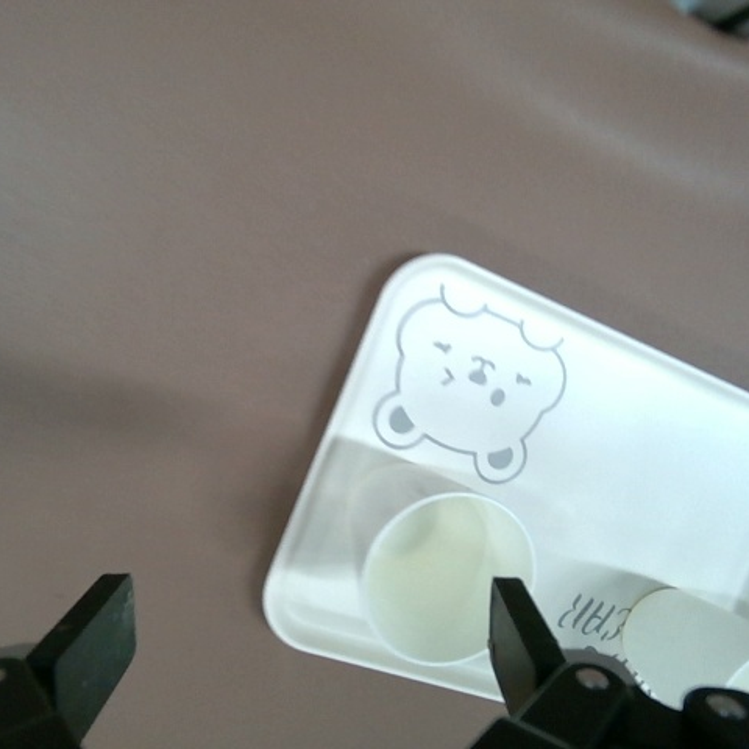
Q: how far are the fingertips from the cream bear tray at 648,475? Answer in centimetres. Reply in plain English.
The distance from the fingertips to the cream bear tray at 648,475 is 26.7 cm.
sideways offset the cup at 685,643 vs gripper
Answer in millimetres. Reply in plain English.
Seen from the wrist camera, the cup at 685,643 is offset from the fingertips by 193 mm right.
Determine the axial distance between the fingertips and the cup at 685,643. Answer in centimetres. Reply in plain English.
The cup at 685,643 lies ahead of the gripper tips, along the gripper axis, by 15.5 cm.
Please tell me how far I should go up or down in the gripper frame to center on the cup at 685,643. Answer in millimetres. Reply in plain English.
In the gripper frame, the vertical correction needed to align with the cup at 685,643 is 94 mm down.
